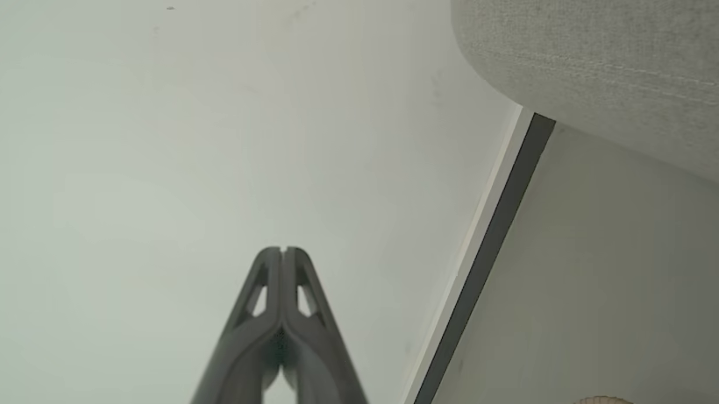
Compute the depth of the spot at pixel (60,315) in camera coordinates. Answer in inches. 25.8
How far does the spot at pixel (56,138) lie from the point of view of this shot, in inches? 22.0
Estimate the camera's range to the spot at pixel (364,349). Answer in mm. 817
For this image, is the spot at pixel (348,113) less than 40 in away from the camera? Yep.
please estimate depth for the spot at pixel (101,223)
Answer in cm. 61.8
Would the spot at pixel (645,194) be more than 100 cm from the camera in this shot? Nope.
